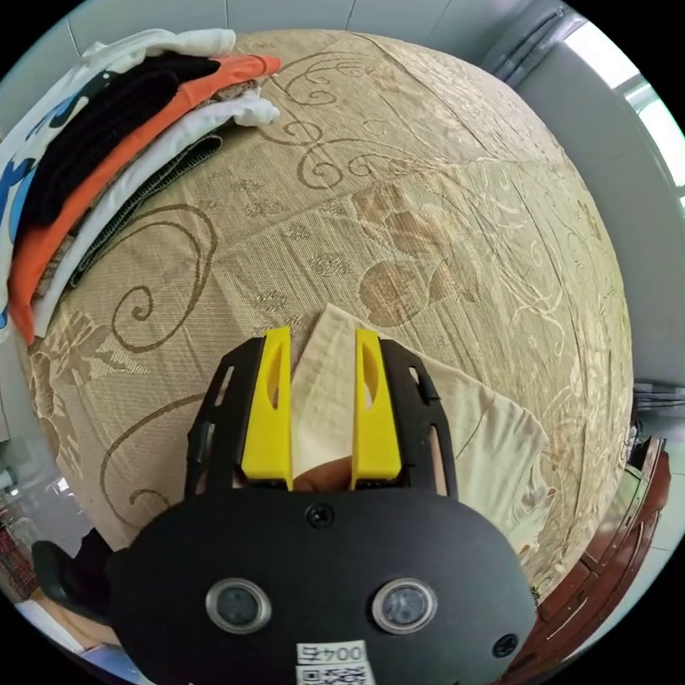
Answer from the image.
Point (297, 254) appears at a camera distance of 0.261 metres.
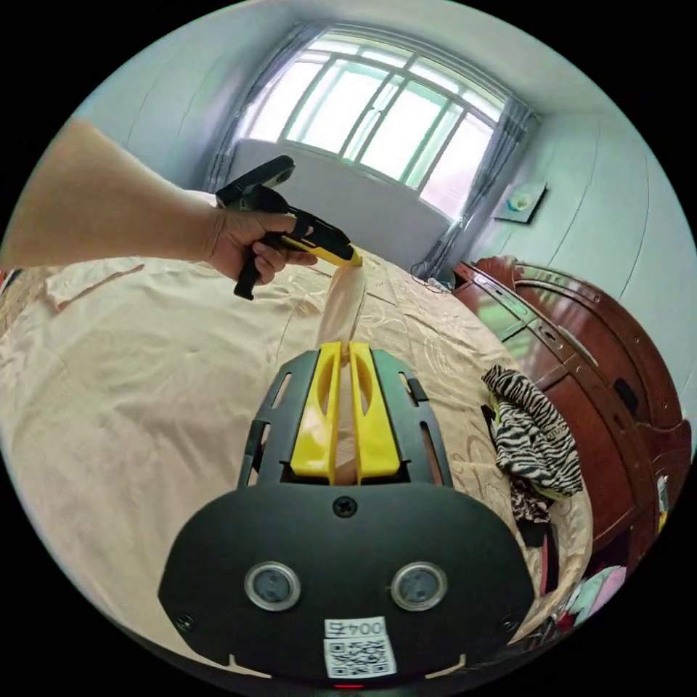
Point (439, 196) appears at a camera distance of 1.662 metres.
